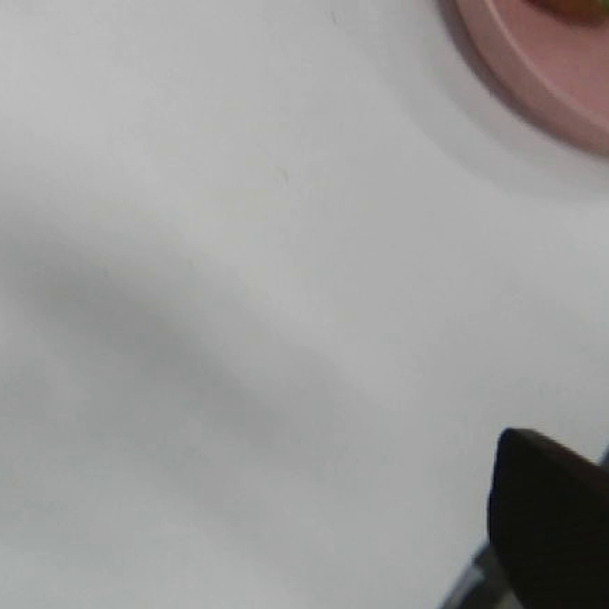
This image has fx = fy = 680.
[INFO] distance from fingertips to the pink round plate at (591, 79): 14.2in
